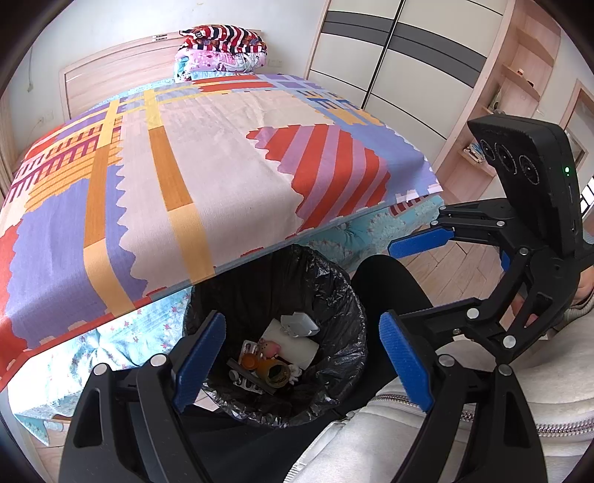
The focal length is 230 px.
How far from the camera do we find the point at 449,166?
151.1cm

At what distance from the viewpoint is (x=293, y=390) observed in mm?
314

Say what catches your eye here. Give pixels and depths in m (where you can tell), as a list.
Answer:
- pink toy pig (268,347): 0.357 m
- black bag (345,308): 0.321 m
- tape roll (274,373): 0.352 m
- bed (222,156): 0.233 m
- white paper roll (297,343): 0.380 m
- wardrobe (401,67)

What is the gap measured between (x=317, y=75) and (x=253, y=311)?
98.53 inches

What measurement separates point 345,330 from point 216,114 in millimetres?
389

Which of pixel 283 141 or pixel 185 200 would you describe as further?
pixel 283 141

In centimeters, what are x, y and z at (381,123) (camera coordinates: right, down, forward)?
(17.9, -29.8, 43.8)

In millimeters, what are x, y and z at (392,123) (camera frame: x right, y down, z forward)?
(755, -1098, 1585)

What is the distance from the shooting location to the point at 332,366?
0.280 m

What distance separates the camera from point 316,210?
259mm

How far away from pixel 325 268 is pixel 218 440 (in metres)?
0.286

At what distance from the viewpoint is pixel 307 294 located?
35.9 centimetres

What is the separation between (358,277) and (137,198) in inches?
18.69

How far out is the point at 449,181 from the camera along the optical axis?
5.678ft

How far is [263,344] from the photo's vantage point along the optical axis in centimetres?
36.7

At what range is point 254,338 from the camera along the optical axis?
0.385m

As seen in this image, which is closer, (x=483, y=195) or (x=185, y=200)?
(x=185, y=200)

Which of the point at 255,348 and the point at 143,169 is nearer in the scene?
the point at 143,169
